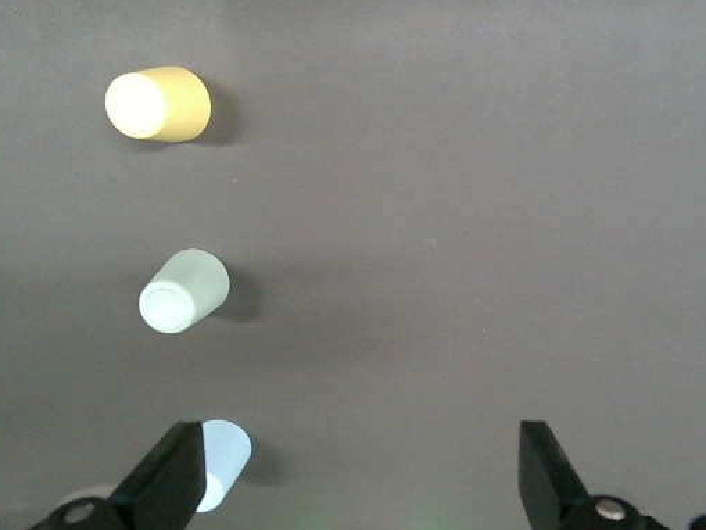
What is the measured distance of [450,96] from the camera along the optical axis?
0.539m

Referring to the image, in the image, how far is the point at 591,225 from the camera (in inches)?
22.36

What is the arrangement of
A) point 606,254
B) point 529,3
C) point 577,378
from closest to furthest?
point 529,3, point 606,254, point 577,378

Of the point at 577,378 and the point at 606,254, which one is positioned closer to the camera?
the point at 606,254

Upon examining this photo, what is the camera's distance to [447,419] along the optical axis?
2.144 feet

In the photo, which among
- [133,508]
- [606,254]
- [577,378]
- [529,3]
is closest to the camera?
[133,508]

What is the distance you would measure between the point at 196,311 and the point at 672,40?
0.547 m

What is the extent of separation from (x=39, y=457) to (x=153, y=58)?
0.520 metres

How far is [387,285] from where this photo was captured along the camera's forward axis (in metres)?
0.606

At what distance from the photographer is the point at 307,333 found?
632mm

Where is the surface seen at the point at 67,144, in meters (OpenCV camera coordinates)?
(-0.304, -0.128, 0.585)

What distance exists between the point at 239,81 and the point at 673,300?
0.533 m

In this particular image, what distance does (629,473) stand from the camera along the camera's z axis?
0.659 metres

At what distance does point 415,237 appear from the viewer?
1.926 ft

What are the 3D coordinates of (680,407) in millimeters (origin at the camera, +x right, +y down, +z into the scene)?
(397, 173, 627)

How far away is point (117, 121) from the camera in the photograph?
492mm

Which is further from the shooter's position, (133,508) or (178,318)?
(178,318)

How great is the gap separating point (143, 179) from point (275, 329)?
0.220 m

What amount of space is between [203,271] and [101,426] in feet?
0.886

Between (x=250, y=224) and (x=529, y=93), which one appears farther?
(x=250, y=224)

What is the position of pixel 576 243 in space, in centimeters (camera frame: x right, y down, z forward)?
(24.6, -2.4, 57.5)

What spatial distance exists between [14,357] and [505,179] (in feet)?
2.009

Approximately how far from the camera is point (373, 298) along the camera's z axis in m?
0.613
